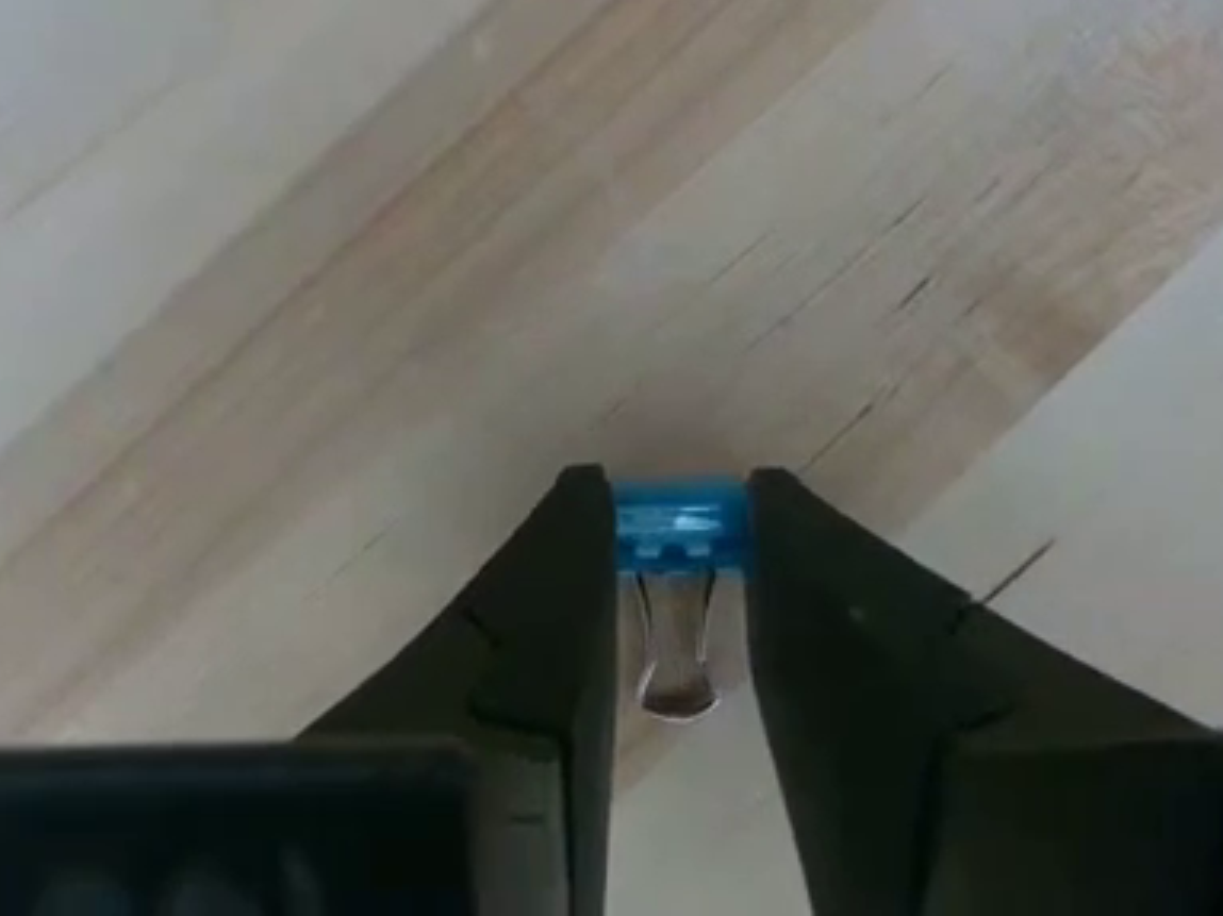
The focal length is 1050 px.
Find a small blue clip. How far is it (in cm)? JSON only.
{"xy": [681, 518], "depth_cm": 10.8}
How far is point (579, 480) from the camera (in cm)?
10.2
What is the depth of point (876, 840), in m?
0.07
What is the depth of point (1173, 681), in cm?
11.6
